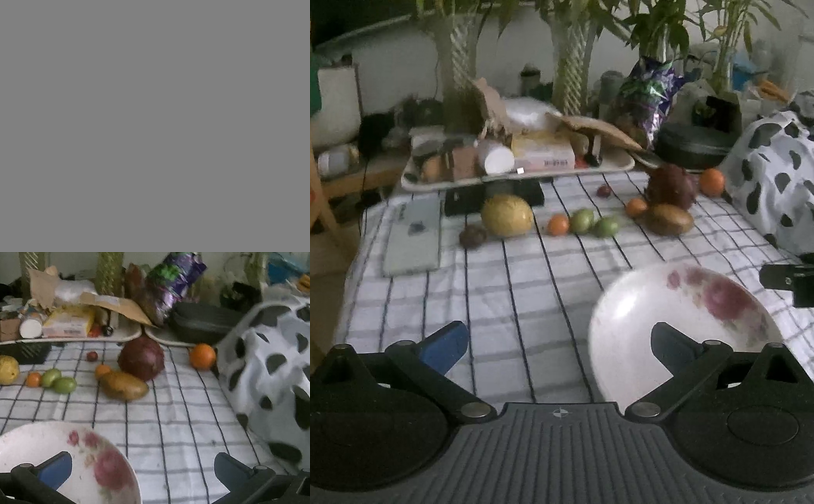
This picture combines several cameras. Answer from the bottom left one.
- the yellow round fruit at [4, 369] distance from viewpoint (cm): 30.5
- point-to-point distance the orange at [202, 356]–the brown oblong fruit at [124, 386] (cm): 17.0
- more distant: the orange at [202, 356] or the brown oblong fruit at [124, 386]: orange
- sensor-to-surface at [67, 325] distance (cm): 45.6
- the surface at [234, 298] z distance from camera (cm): 56.9
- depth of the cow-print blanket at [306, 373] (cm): 32.5
